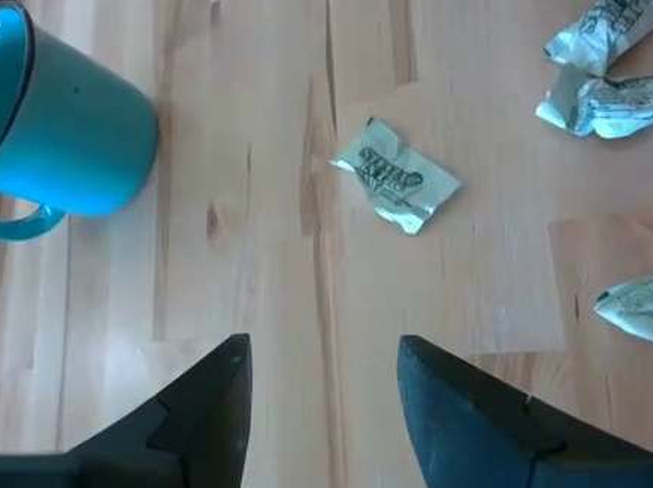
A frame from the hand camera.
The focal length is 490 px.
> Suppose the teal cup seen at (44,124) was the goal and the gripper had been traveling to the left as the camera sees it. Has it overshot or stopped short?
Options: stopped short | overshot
stopped short
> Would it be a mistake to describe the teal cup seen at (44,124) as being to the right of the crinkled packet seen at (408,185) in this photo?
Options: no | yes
yes
